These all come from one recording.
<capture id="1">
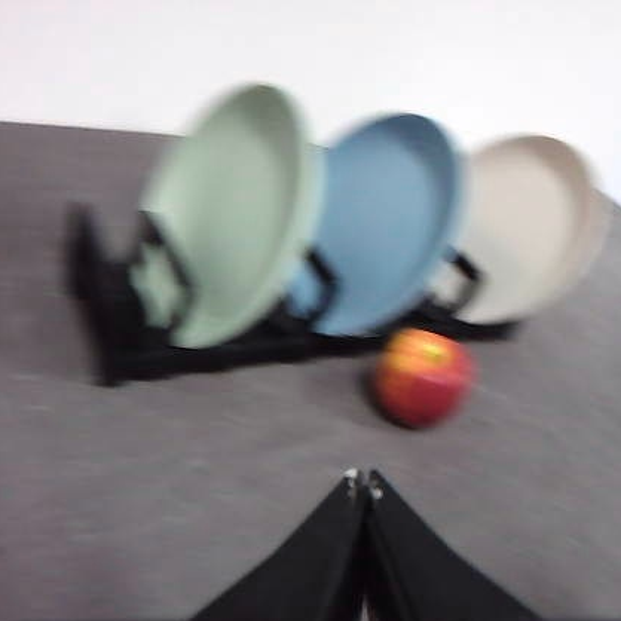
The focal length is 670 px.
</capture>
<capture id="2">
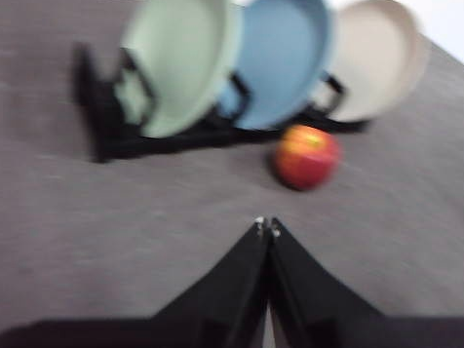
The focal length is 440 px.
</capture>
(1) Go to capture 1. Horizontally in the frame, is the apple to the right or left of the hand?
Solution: right
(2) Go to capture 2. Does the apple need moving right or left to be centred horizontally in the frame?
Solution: left
